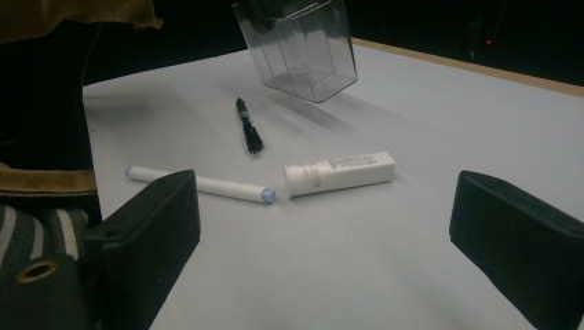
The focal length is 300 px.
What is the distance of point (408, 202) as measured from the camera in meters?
0.229

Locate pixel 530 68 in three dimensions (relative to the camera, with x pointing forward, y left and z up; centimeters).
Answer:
(160.6, -129.8, 53.2)

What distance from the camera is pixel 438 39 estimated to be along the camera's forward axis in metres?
1.515

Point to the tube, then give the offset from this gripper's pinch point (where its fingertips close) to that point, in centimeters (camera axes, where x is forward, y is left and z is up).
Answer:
(340, 171), offset (12.2, -3.0, 0.4)

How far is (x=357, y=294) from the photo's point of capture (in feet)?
0.560

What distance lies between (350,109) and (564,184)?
0.704ft

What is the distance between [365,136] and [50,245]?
0.308 meters

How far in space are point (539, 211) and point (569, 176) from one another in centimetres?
23.8

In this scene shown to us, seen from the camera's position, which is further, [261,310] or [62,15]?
[62,15]

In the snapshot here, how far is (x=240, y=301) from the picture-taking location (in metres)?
0.171

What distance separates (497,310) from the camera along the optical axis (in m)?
0.158

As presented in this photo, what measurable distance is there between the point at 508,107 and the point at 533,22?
1.712 metres

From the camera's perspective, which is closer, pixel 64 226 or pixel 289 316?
pixel 289 316

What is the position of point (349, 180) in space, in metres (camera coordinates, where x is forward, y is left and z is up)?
(0.239, -0.046, -0.012)

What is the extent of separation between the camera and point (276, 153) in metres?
0.301

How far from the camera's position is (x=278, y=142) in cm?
31.7

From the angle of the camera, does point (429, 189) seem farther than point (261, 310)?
Yes

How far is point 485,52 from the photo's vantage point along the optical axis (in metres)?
1.813
